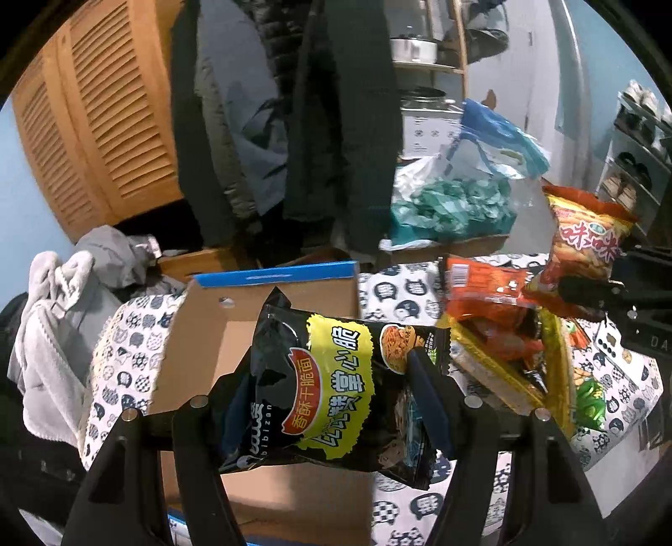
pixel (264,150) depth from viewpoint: 20in
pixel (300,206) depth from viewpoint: 24in
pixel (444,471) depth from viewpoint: 8in
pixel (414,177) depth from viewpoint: 23in
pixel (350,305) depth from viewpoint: 14in
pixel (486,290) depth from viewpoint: 11in
